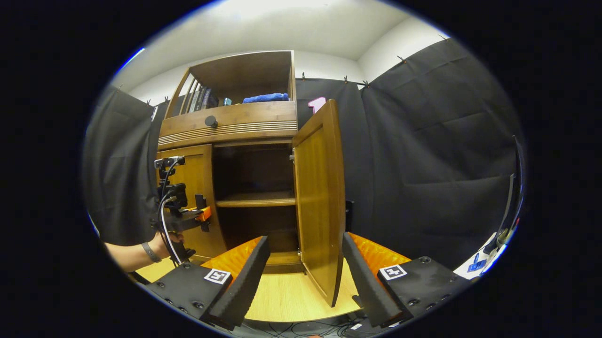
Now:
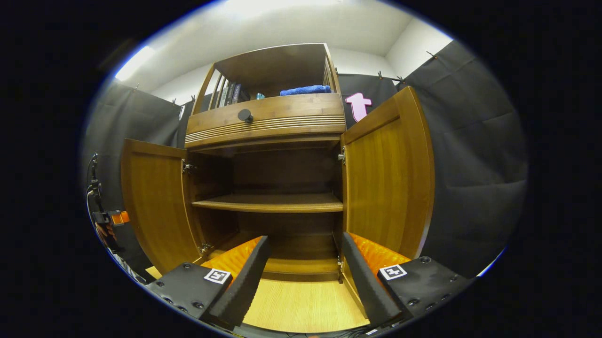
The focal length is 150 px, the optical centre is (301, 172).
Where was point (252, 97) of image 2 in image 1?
[220, 102]
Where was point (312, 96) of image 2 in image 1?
[269, 103]
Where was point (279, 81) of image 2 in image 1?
[249, 86]
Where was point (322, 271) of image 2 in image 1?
[286, 262]
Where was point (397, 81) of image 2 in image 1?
[362, 85]
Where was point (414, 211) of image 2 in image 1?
[332, 198]
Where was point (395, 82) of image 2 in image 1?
[359, 87]
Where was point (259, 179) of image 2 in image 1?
[224, 179]
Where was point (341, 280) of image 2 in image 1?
[305, 271]
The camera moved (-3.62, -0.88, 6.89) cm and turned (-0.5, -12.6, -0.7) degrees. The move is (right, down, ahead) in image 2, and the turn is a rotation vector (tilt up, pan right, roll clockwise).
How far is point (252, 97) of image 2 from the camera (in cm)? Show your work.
Match in image 1: (220, 102)
Lens distortion: too large to triangulate
Estimated depth ≈ 80.0 cm
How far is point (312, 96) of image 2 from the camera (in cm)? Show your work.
Match in image 1: (269, 103)
Lens distortion: too large to triangulate
Estimated depth ≈ 40.9 cm
